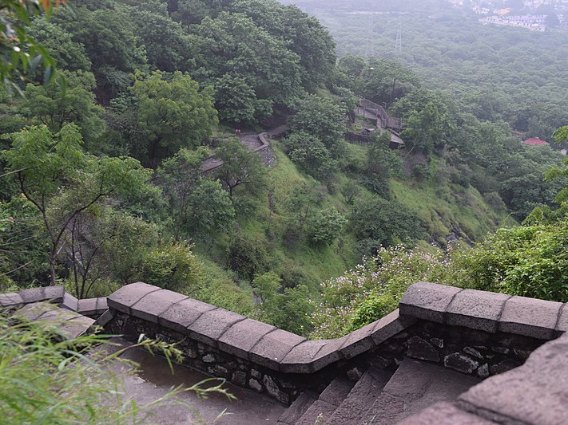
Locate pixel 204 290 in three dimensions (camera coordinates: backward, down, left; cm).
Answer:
(-1162, 188, 190)

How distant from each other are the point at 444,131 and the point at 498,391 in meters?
35.0

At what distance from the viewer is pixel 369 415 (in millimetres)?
2921

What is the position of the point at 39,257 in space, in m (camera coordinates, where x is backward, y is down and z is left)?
(-10.00, 0.92, 5.01)

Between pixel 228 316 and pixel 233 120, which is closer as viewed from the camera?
pixel 228 316

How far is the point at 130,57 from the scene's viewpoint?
24.0 metres

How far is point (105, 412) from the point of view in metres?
1.69

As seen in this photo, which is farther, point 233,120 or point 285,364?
point 233,120

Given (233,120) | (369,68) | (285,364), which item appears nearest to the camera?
(285,364)

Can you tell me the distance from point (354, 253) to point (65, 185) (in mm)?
14350

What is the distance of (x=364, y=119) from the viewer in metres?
38.2

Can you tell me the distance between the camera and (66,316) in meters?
2.54

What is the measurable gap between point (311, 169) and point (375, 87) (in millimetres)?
19816

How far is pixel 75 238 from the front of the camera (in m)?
9.71

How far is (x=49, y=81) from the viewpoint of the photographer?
1989 mm

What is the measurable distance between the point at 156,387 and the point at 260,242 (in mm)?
15208

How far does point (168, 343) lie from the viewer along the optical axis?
13.1 ft

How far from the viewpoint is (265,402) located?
367 cm

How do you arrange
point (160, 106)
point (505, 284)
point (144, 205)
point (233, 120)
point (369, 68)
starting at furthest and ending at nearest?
1. point (369, 68)
2. point (233, 120)
3. point (160, 106)
4. point (144, 205)
5. point (505, 284)

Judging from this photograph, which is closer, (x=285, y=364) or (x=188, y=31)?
(x=285, y=364)

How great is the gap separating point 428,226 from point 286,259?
428 inches

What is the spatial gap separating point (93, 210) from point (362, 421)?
783 cm

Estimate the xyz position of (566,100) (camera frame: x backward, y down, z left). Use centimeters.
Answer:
(-6020, -1412, -3572)
